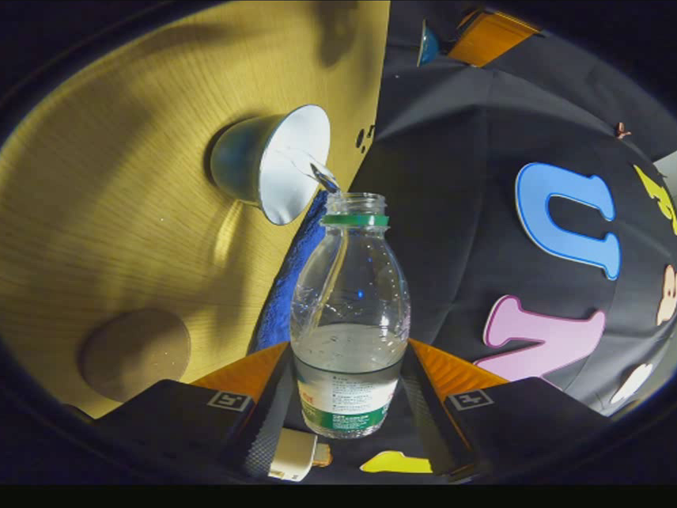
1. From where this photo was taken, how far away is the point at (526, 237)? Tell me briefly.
From the viewpoint of this photo, the point at (526, 237) is 50.7 cm away.
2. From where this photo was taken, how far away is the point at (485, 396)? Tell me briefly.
From the viewpoint of this photo, the point at (485, 396) is 6.8 cm away.
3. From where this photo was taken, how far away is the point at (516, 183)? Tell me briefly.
From the viewpoint of this photo, the point at (516, 183) is 55.1 cm away.
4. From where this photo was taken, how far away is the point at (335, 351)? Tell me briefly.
From the viewpoint of this photo, the point at (335, 351) is 10.8 cm away.
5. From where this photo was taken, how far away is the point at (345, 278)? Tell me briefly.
From the viewpoint of this photo, the point at (345, 278) is 11.2 cm away.
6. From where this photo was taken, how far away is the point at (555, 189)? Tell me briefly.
From the viewpoint of this photo, the point at (555, 189) is 51.3 cm away.
